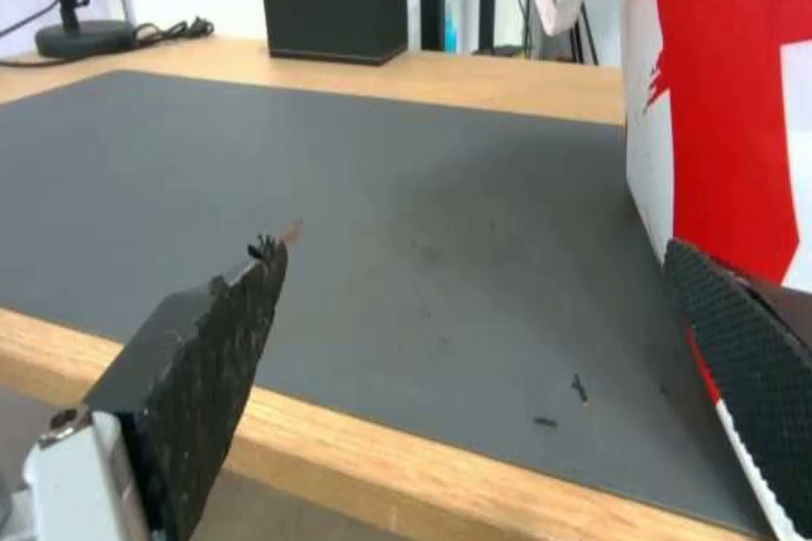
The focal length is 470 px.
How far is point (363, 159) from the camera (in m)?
0.454
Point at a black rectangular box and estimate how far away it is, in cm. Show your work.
Position in the image: (324, 15)
Edge pixels: (265, 14), (407, 18)
Apparent size = √((407 − 265)² + (18 − 14)²) = 142 px
Physical size ≈ 22.5 cm
Depth = focal length × physical size ÷ apparent size = 470 × 22.5 ÷ 142 = 74.5 cm
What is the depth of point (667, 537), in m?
0.186
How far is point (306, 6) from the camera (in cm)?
72.1
